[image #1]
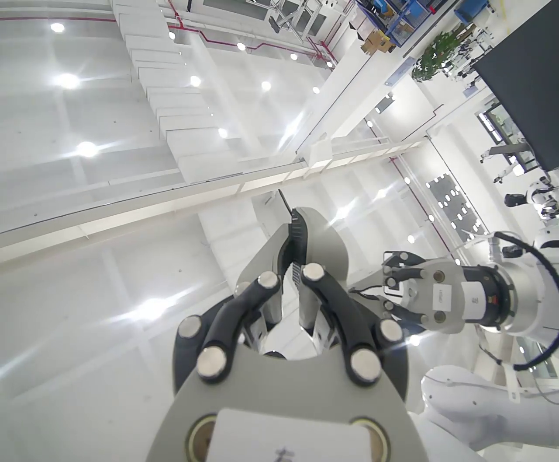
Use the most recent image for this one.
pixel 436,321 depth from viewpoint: 20.3 cm
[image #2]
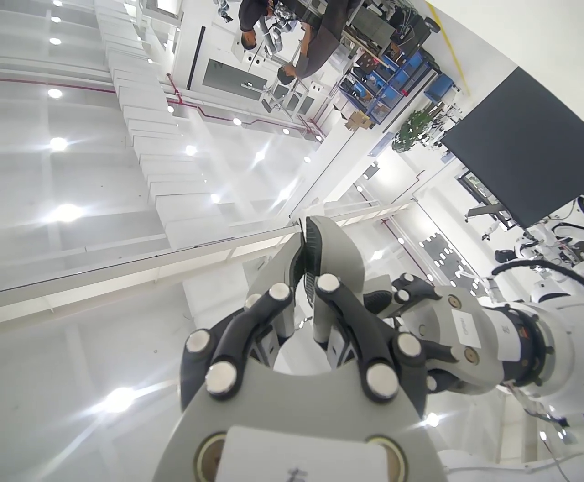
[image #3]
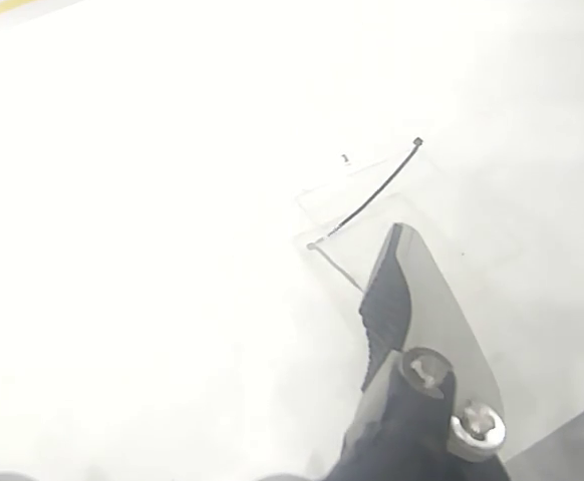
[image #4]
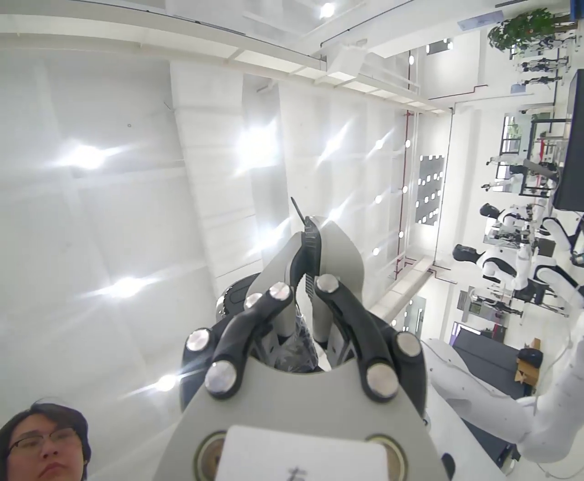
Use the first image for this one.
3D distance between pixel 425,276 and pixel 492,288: 6.7 cm
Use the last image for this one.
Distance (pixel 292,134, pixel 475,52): 839.7 cm
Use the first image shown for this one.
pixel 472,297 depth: 20.0 cm
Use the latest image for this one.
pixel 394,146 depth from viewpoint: 909.5 cm
